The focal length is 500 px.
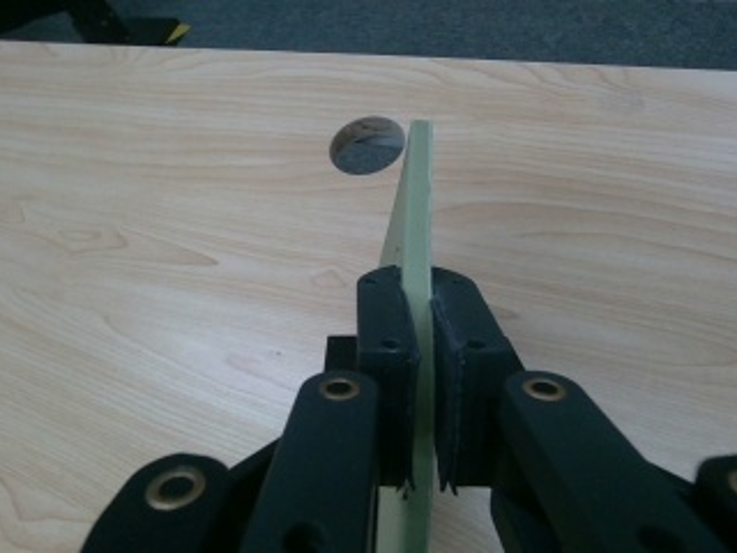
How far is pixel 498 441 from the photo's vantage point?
3.05 inches

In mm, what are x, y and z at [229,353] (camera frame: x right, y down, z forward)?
(-75, 42, 271)

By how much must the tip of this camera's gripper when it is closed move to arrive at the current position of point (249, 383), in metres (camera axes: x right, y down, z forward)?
(-0.070, 0.049, 0.147)

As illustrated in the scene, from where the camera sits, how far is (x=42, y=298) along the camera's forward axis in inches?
12.55

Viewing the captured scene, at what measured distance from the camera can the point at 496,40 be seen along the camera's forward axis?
3.983 ft

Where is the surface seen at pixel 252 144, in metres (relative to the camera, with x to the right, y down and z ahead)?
(-0.081, -0.092, 0.346)

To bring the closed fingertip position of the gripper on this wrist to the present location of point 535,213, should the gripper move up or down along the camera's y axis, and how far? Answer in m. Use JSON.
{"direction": "up", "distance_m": 0.041}

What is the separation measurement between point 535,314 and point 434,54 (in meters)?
1.146

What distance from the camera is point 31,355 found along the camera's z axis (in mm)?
298

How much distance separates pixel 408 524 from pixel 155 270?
10.63 inches

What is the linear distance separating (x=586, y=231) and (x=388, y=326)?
0.210 metres

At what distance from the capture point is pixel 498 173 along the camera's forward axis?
0.290 m

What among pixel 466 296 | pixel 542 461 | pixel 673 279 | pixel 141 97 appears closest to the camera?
pixel 542 461

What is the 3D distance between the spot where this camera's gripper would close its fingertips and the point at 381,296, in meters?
0.018

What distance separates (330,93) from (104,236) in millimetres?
183

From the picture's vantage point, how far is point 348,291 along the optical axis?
0.274 meters

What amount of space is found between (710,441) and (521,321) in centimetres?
8.9

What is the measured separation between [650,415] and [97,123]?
16.67 inches

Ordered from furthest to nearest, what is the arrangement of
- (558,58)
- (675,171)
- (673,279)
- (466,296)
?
(558,58)
(675,171)
(673,279)
(466,296)

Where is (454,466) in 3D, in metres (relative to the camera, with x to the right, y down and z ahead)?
(0.014, 0.030, 0.080)

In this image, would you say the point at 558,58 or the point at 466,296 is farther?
the point at 558,58

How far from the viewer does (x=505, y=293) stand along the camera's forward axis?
25.3 cm

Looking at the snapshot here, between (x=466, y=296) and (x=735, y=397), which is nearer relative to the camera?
(x=466, y=296)

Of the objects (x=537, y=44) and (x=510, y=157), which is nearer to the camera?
(x=510, y=157)

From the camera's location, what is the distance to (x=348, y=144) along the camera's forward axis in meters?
0.343

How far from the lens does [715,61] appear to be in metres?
1.043

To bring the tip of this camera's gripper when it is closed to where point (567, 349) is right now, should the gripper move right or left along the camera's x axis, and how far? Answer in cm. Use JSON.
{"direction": "right", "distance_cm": 8.3}
